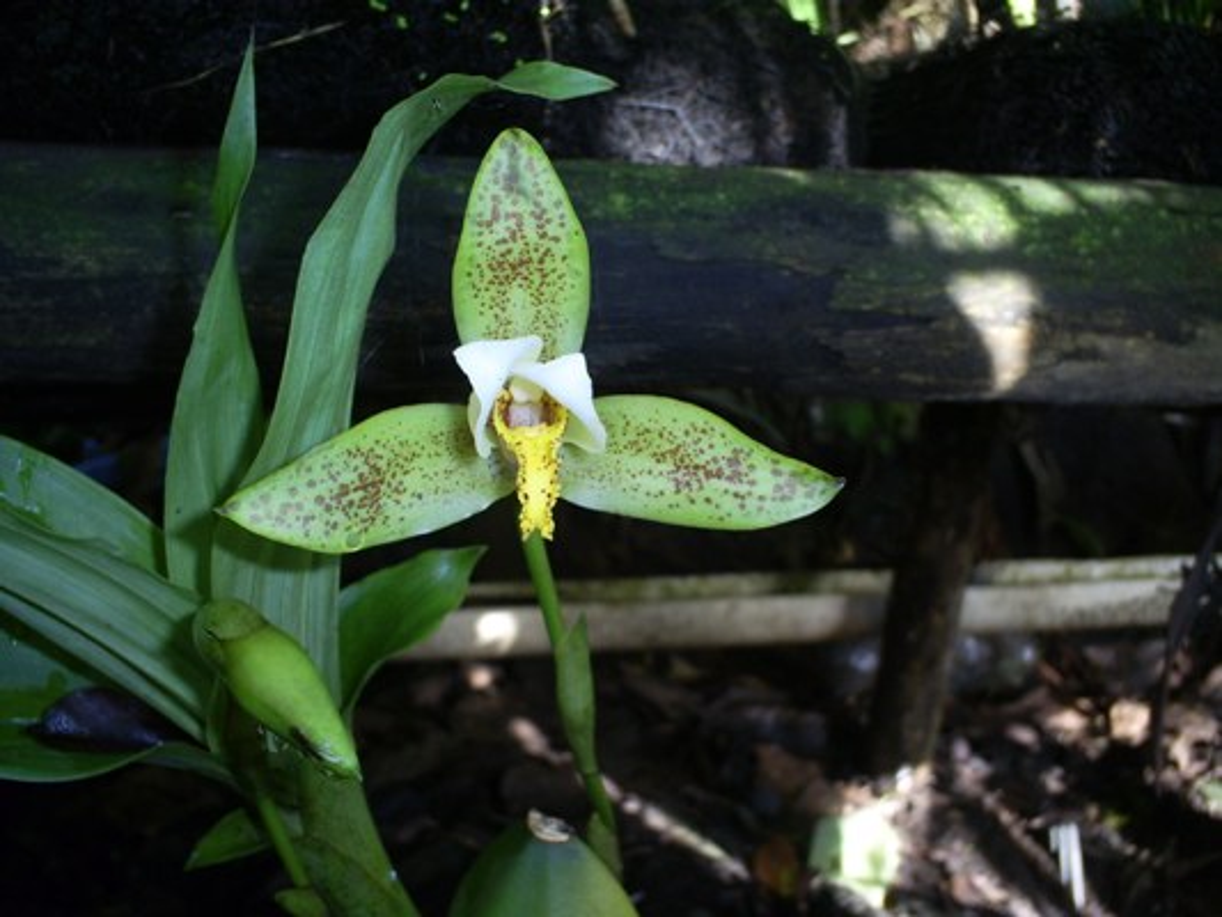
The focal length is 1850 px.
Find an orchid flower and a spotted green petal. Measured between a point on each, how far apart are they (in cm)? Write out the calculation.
Orchid flower: at (526, 409), depth ~ 35.2 cm
Spotted green petal: at (377, 484), depth ~ 35.1 cm
Difference across the image ~ 3.2 cm
Depth difference = 35.2 - 35.1 = 0.1 cm
Total distance = sqrt(difference across the image**2 + depth difference**2) = sqrt(3.2**2 + 0.1**2) = 3.2 cm
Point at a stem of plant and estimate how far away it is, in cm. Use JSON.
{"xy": [574, 693], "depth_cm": 37.9}
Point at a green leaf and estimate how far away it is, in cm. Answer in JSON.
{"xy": [216, 372], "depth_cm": 36.2}
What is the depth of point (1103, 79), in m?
0.51
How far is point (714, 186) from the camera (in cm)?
42.9
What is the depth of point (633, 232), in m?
0.42
